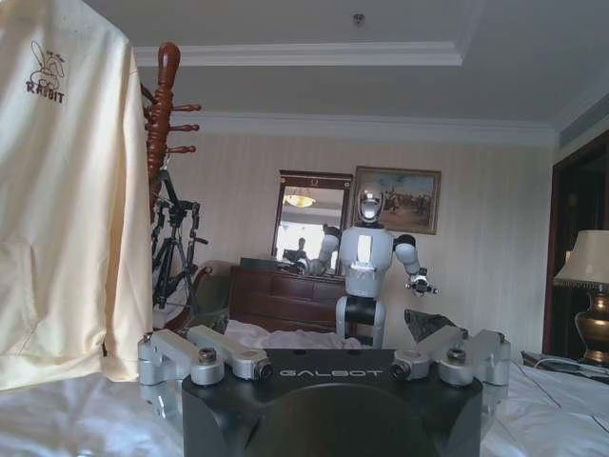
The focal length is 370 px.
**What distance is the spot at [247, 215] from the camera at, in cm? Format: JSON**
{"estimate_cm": 387}

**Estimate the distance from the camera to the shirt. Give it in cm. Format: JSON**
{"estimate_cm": 55}

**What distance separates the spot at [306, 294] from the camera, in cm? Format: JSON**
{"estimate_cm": 319}

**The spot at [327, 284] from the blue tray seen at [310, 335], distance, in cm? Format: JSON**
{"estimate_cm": null}

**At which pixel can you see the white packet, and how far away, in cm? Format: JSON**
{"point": null, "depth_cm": null}

